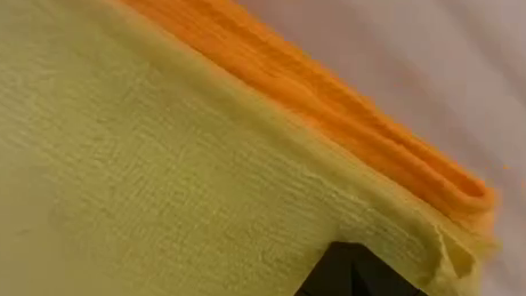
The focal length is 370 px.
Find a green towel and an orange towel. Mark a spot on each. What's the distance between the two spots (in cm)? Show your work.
Green towel: at (156, 202), depth ≈ 11.1 cm
Orange towel: at (192, 10), depth ≈ 10.7 cm
Gap across the image ≈ 5.7 cm
Depth gap = 11.1 - 10.7 = 0.4 cm
Straight-line distance = √(gap across the image² + depth gap²) = √(5.7² + 0.4²) = 5.7 cm
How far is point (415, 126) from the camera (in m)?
0.132
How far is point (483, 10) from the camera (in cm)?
13.0
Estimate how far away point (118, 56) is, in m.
0.102
